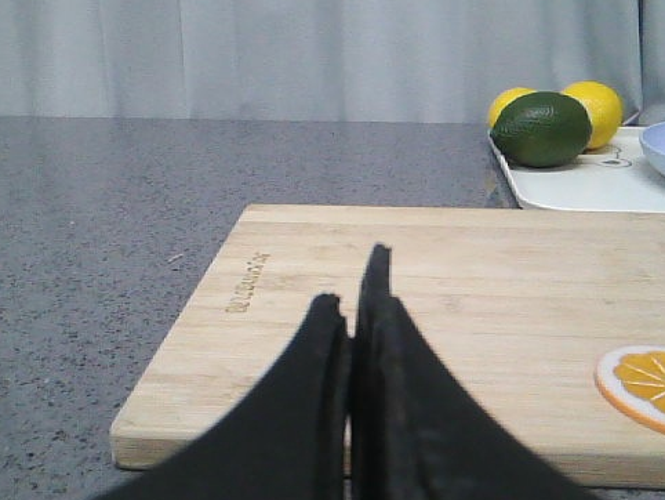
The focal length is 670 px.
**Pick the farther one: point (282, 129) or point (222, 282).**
point (282, 129)

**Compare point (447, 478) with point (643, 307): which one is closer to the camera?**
point (447, 478)

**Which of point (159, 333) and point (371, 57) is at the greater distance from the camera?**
point (371, 57)

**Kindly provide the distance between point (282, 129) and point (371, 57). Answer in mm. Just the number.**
132

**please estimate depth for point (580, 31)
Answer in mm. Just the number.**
742

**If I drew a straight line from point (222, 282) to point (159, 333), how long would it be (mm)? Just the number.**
40

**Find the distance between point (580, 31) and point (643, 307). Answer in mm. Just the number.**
516

